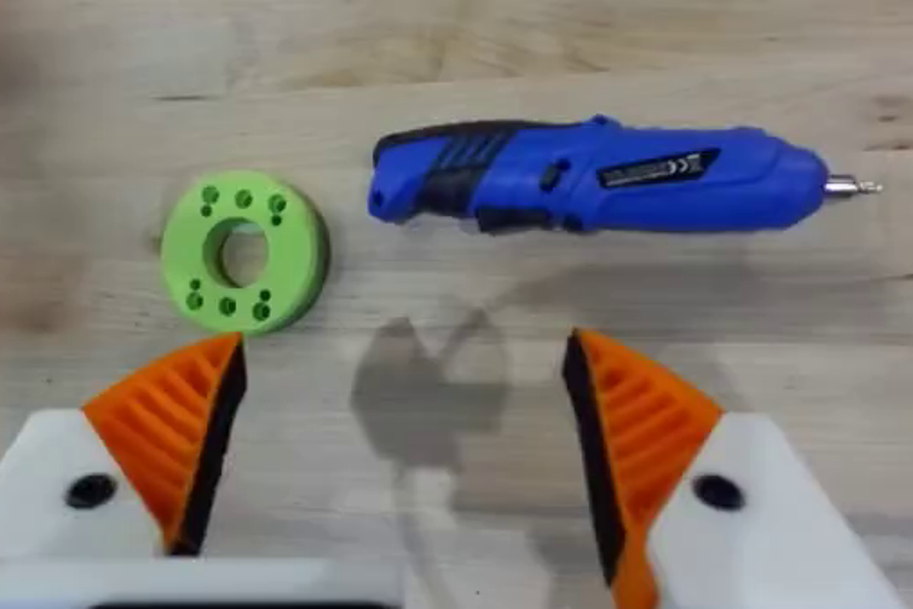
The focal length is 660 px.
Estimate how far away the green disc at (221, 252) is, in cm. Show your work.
True size ≈ 9.1 cm
Edges: (161, 252), (326, 252)
Size in the image = 326 − 161 = 165 px
Depth = focal length × true size / size in the image = 660 × 9.1 / 165 = 36.4 cm
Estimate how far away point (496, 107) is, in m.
0.345
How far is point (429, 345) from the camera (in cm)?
34.9
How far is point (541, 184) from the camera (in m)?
0.275
